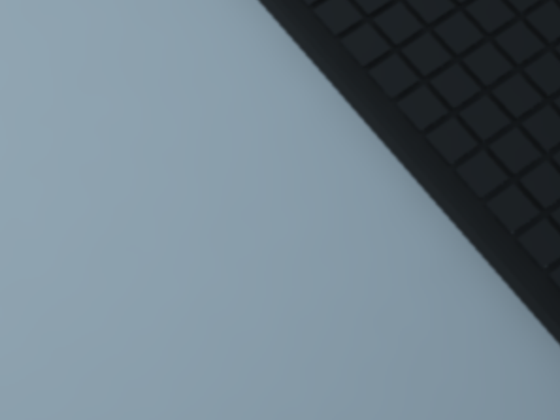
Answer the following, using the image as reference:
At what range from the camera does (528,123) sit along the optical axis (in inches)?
21.28

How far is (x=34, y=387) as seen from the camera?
478 millimetres

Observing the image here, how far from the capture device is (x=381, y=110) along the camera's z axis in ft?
1.756

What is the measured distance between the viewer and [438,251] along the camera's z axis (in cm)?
53.0

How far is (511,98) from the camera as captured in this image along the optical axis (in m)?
0.544
